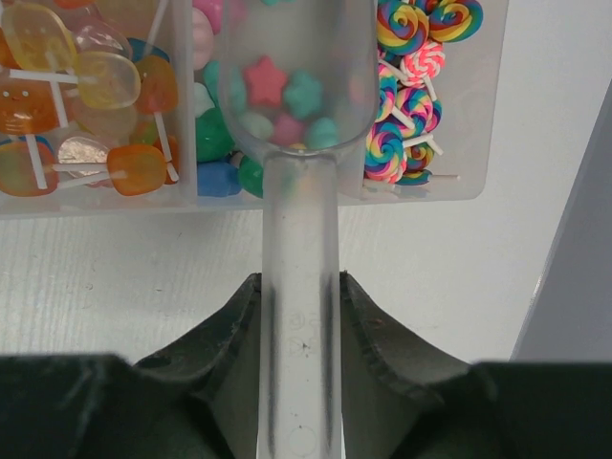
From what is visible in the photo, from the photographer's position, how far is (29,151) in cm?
15.2

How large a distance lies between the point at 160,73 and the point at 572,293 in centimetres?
36.7

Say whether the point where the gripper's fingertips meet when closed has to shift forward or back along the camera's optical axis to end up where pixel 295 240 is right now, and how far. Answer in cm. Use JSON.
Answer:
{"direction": "back", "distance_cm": 2.2}

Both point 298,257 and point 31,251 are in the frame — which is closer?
point 298,257

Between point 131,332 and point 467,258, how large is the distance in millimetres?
225

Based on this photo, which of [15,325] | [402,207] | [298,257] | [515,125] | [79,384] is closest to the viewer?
[79,384]

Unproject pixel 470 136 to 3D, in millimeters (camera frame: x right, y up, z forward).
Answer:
(85, 48, 213)

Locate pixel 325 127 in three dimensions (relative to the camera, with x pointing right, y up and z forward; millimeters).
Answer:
(6, 33, 133)

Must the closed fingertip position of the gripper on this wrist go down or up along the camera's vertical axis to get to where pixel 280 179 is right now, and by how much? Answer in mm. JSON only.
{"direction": "up", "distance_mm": 35}

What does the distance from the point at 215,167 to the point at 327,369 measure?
96 millimetres

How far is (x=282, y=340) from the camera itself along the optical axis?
12.1 cm

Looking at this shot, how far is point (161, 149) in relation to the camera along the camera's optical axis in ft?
0.558

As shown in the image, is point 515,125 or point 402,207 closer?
point 402,207

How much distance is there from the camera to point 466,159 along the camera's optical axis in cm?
21.6

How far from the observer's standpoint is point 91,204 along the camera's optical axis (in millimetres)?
165

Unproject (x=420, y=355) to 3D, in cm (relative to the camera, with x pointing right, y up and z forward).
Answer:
(2.1, -2.4, 7.7)

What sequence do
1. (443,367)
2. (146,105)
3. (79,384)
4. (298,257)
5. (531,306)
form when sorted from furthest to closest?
(531,306), (146,105), (298,257), (443,367), (79,384)

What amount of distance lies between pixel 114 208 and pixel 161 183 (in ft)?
0.071

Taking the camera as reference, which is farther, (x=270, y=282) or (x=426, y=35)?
(x=426, y=35)

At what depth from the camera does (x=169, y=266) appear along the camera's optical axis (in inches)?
8.27

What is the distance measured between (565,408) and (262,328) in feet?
0.299

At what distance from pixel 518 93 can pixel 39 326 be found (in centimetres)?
31.6

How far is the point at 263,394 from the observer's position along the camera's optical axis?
12.0cm

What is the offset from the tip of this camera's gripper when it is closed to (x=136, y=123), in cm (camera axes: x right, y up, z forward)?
(-6.7, 6.2, 1.6)

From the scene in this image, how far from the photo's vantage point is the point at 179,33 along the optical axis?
6.34 inches

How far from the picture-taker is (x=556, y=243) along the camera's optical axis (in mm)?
338

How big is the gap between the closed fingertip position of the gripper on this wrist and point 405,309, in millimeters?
156
